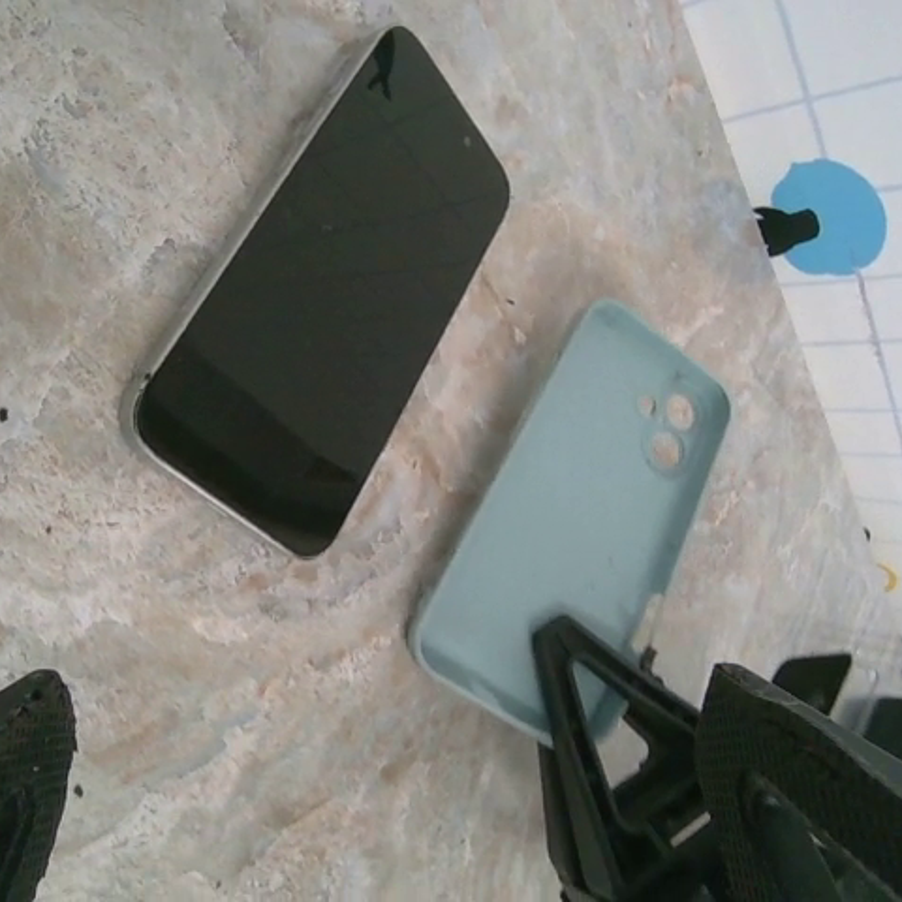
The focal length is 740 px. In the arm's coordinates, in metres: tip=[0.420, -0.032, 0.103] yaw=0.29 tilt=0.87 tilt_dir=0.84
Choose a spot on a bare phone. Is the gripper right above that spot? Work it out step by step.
Bare phone: at (322, 290)
Spot straight below the gripper: (75, 582)
Gap right in the picture: about 0.065 m
Gap up in the picture: about 0.070 m
Picture right, in the arm's axes = (cos(yaw), sin(yaw)) = (cos(0.29), sin(0.29)) = (0.958, 0.286)
Picture up, in the arm's axes = (-sin(yaw), cos(yaw)) = (-0.286, 0.958)
Move = gap right * picture right + gap up * picture up = 0.065 * (0.958, 0.286) + 0.070 * (-0.286, 0.958) = (0.042, 0.086) m
Target = tip + move = (0.420, -0.032) + (0.042, 0.086) = (0.462, 0.054) m
Length of the move = sqrt(0.042^2 + 0.086^2) = 0.096 m
Lined up (within 0.02 m)? 0.096 >= 0.02, so no
